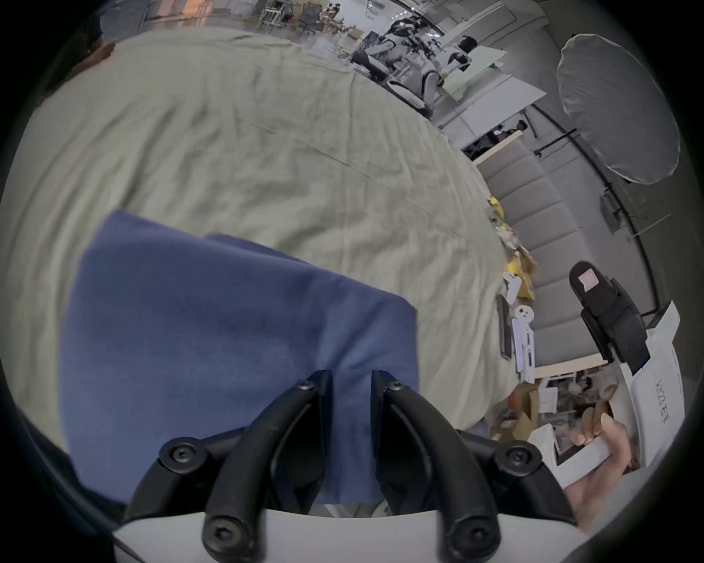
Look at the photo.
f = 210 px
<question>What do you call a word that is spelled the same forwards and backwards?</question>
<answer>A palindrome</answer>
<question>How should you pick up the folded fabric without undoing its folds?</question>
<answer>Pinch all layers together and lift slowly</answer>
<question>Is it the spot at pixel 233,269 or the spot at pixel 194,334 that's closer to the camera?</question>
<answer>the spot at pixel 194,334</answer>
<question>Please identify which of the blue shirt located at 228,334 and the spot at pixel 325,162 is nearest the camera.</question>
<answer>the blue shirt located at 228,334</answer>
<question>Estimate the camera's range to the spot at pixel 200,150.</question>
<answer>roughly 14.7 cm</answer>
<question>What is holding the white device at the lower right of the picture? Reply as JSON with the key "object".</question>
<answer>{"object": "human hand"}</answer>
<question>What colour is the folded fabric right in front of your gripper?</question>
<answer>Blue</answer>
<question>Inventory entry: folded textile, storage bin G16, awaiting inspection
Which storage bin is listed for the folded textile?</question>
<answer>The folded textile is listed in storage bin G16.</answer>
